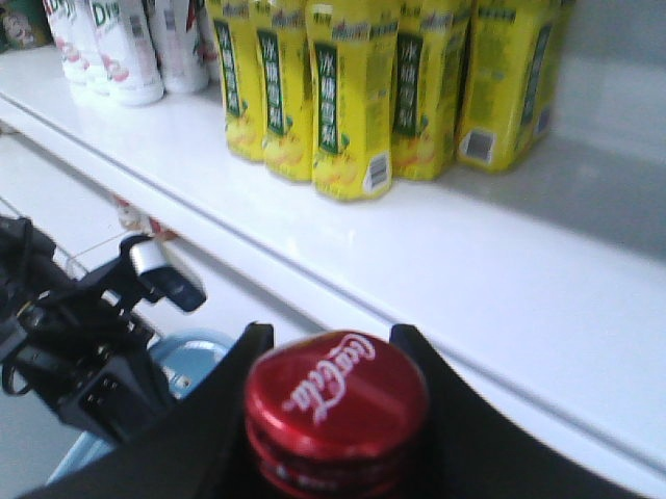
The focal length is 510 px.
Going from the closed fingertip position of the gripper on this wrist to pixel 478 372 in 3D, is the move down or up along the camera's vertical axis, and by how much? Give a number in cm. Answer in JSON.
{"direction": "down", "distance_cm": 4.9}

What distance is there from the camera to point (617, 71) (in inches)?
18.86

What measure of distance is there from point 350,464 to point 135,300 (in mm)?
326

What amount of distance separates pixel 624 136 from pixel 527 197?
14.0cm

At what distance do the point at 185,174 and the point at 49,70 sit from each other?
1.461 feet

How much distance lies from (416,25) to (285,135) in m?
0.140

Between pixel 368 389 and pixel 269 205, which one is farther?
pixel 269 205

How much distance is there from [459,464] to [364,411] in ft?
0.051

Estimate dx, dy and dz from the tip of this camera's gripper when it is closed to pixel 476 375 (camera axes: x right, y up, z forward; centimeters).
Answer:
(8.1, -5.1, 17.1)

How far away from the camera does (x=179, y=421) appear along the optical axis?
7.4cm

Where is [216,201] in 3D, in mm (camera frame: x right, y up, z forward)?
(-101, 28, 445)

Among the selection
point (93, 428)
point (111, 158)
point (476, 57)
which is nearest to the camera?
point (93, 428)

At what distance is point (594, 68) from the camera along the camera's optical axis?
0.491 meters

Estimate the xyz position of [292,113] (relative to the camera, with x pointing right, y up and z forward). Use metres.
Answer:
(-0.034, 0.101, 0.430)

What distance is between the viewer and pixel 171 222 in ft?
1.541

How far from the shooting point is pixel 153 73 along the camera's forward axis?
0.653 metres

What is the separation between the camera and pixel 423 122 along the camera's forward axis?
1.414 ft

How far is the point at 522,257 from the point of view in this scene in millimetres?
376

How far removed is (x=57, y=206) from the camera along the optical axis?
81.2 cm

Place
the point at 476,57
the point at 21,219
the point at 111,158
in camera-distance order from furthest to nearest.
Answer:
the point at 111,158, the point at 476,57, the point at 21,219

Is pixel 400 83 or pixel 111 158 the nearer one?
pixel 400 83

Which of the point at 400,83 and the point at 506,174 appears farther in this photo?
the point at 506,174

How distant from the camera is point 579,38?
48.7 cm

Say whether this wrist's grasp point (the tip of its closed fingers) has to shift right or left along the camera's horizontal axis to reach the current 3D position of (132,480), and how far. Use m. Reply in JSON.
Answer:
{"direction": "left", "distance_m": 0.024}

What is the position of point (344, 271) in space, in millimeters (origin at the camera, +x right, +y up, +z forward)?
(8, -27, 359)

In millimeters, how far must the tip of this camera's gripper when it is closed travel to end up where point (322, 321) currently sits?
242

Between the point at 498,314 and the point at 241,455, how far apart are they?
0.283 metres
